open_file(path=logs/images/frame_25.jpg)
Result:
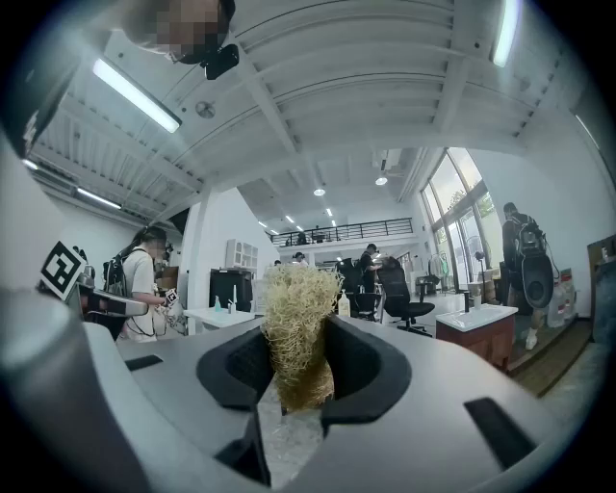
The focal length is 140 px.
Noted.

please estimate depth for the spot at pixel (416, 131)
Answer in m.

About 1.22 metres

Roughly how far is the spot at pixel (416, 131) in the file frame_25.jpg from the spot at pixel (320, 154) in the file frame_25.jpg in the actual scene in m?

About 1.20 metres

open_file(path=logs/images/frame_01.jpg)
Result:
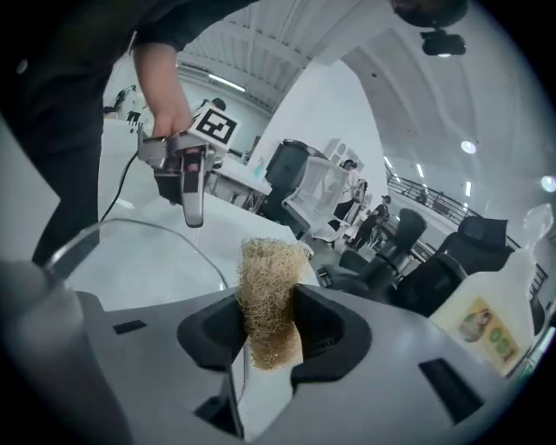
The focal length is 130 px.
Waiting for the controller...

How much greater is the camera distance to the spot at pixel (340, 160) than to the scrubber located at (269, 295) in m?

About 2.44 metres

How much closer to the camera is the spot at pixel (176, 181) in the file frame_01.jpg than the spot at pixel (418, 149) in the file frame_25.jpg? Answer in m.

3.40 metres

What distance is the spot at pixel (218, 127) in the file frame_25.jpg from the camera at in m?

About 1.33 metres

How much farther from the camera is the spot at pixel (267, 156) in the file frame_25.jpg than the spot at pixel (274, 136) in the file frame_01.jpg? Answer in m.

0.29 metres

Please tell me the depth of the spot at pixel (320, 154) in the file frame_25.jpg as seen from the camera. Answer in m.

About 1.60 metres

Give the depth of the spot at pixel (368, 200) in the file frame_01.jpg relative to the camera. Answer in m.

About 3.42 metres

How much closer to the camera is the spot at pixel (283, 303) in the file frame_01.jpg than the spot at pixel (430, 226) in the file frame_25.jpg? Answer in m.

4.81 metres

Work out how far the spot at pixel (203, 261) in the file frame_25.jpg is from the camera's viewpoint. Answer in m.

About 1.85 metres

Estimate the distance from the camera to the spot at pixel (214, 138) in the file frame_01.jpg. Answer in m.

About 0.17 metres

